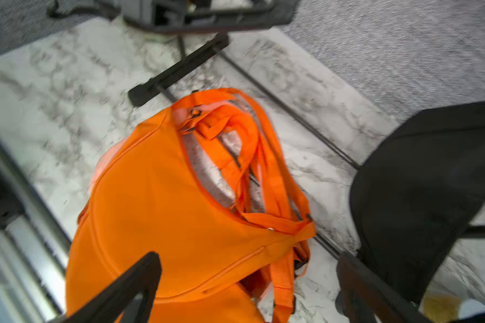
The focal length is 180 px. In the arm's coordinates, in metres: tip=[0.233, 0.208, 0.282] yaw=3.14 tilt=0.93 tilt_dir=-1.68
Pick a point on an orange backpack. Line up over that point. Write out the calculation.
Orange backpack: pixel (120, 225)
Going straight down, the gripper lands at: (233, 261)
Gap right in the picture ≈ -0.157 m
Gap up in the picture ≈ 0.040 m
Picture right, in the arm's axes = (cos(yaw), sin(yaw)) = (cos(3.14), sin(3.14)) = (-1.000, 0.002)
Picture up, in the arm's axes = (-sin(yaw), cos(yaw)) = (-0.002, -1.000)
Move = gap right · picture right + gap up · picture up = -0.157 · (-1.000, 0.002) + 0.040 · (-0.002, -1.000) = (0.157, -0.040) m
Target = tip + move = (0.233, 0.208) + (0.157, -0.040) = (0.390, 0.168) m
Length of the move = √(0.157² + (-0.040)²) = 0.162 m
Lined up before the move (within 0.02 m)? 0.162 ≥ 0.02, so no
